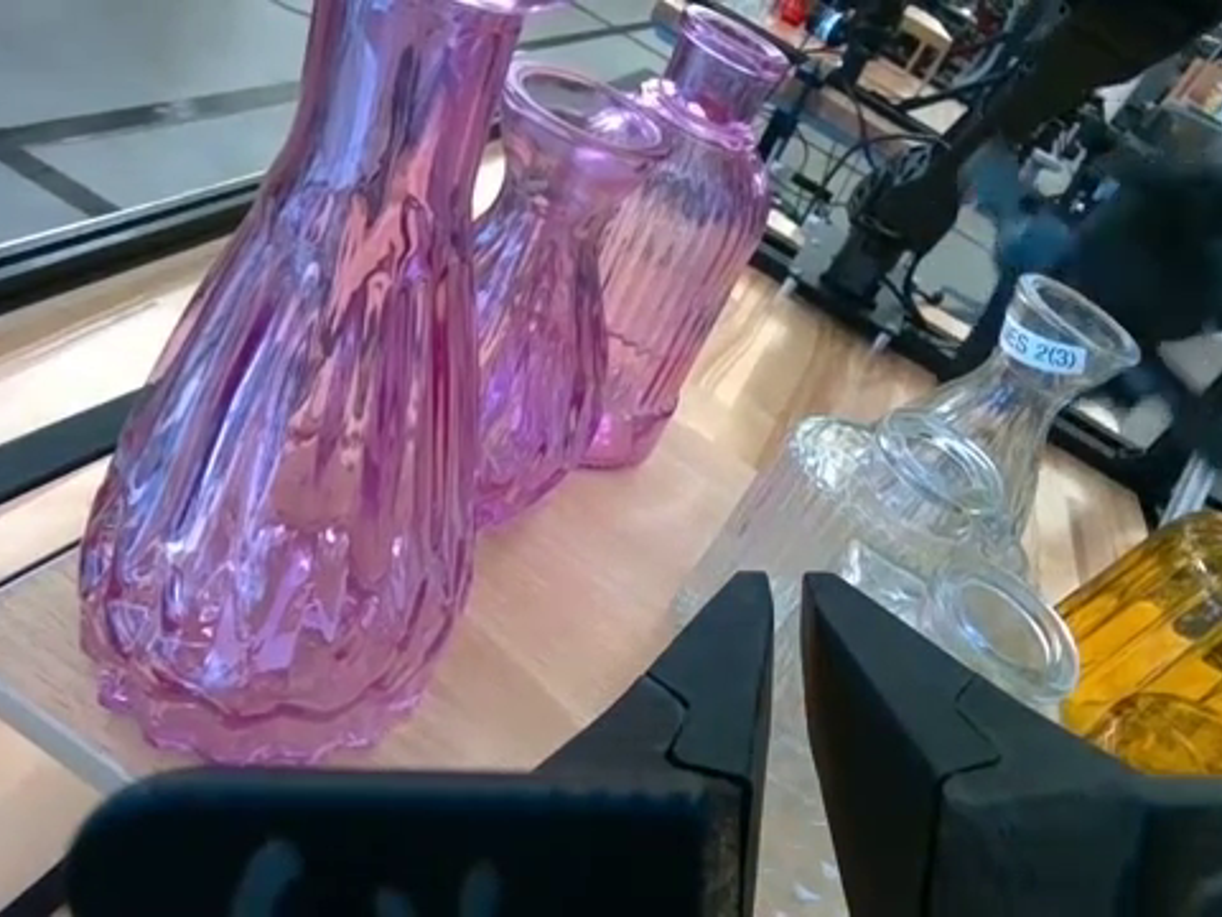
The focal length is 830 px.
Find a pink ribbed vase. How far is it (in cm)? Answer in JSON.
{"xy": [586, 143], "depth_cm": 17.0}
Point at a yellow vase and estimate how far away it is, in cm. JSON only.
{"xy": [1213, 620], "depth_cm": 19.6}
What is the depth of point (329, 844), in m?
0.035
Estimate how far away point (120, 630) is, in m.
0.139
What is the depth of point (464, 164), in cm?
11.5
